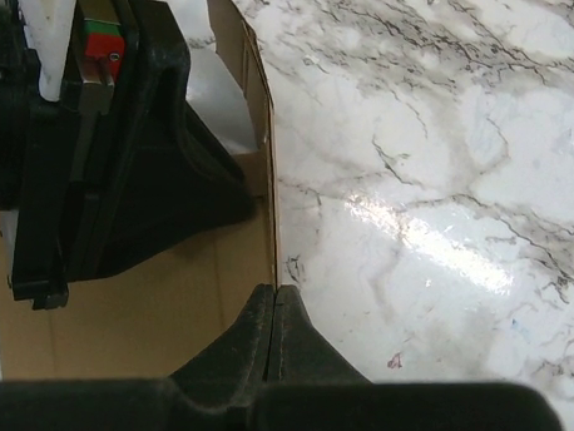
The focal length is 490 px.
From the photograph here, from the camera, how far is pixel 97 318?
0.234 metres

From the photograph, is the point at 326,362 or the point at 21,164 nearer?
the point at 326,362

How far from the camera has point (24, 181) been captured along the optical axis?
4.67 inches

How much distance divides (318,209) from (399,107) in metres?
0.065

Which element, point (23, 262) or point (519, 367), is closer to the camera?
point (23, 262)

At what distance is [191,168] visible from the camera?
0.165m

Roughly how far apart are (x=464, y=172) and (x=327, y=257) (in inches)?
3.19

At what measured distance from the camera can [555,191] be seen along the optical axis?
24.8 cm

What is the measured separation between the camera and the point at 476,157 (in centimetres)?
24.6

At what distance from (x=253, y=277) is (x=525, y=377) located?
14.8 cm

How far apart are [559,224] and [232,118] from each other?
17.4cm

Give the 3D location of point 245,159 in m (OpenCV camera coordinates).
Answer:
(-0.020, -0.027, 0.240)

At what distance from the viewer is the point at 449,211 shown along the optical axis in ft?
0.804

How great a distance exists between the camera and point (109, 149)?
131 mm

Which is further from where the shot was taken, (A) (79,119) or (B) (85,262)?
(B) (85,262)

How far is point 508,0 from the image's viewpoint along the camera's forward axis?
24.9cm

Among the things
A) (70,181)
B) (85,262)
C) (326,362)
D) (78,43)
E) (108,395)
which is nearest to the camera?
(108,395)

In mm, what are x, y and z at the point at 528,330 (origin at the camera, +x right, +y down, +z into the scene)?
(123, 59, 245)

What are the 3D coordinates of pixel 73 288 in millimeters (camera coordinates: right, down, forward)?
(-101, 35, 233)

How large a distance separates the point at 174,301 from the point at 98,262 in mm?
65

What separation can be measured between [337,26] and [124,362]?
0.194 meters

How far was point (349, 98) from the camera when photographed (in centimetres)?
24.4

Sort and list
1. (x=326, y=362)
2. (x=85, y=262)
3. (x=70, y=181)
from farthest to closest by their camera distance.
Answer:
1. (x=85, y=262)
2. (x=70, y=181)
3. (x=326, y=362)
